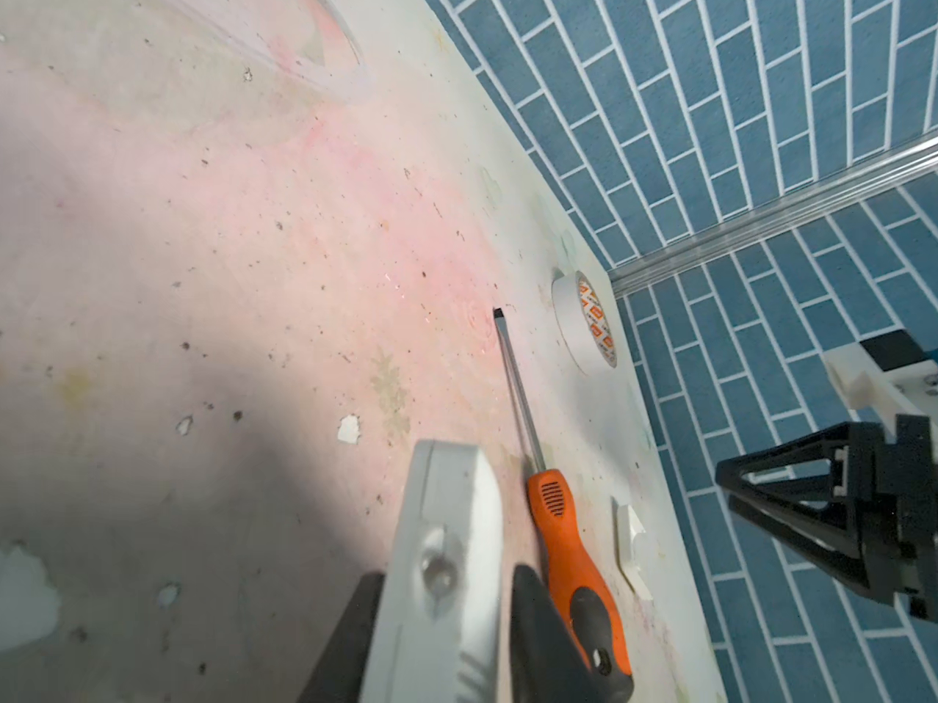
The end effector reaches the remote at <446, 509> with its fingertips after moving 0.1 cm right, 2.1 cm up and 0.1 cm back.
